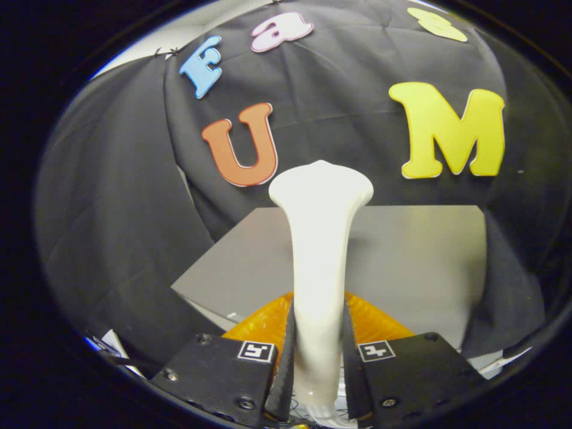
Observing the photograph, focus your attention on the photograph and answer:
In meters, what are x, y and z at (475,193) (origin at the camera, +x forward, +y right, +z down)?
(0.359, 0.534, -0.081)

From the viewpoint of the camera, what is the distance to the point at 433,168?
1.281 feet

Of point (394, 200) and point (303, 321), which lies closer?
point (303, 321)

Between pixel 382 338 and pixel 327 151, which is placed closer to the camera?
pixel 382 338

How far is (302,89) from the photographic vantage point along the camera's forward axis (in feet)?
1.477

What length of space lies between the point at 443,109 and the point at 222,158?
71.8 cm

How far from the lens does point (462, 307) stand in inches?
4.56

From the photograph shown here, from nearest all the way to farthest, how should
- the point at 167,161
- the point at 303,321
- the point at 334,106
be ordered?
the point at 303,321 < the point at 334,106 < the point at 167,161

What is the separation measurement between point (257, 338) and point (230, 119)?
69.0 cm

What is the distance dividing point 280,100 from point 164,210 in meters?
0.598

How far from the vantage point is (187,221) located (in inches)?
29.29

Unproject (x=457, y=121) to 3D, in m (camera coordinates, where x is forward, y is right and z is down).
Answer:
(0.286, 0.407, -0.283)

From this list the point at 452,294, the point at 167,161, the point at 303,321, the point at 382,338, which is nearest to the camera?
the point at 382,338

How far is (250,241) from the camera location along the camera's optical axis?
38.1cm

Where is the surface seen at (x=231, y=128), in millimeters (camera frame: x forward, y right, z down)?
(598, -200, -334)

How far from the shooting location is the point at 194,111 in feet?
1.969

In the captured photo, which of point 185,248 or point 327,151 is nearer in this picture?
point 327,151

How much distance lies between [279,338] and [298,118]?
1.894ft

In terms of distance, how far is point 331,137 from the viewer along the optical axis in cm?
49.4

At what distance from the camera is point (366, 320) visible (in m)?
0.089

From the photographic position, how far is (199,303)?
24.2cm

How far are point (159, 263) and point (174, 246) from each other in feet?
0.337

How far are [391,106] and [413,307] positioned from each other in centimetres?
50.3
